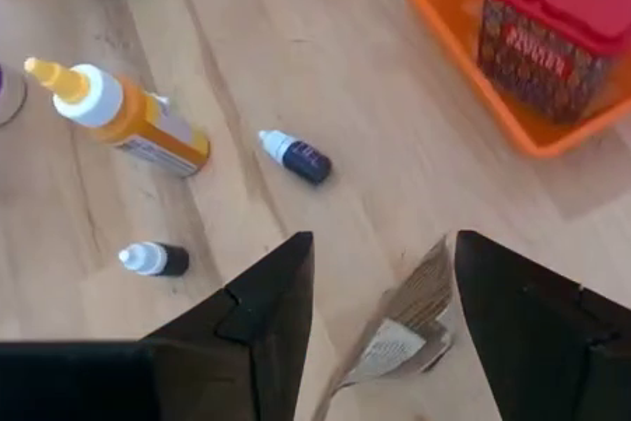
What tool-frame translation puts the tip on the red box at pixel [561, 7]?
Right 7.6 cm, up 5.4 cm, forward 9.3 cm.
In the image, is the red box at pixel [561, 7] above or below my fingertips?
Above.
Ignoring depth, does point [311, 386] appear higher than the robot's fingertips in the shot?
No.
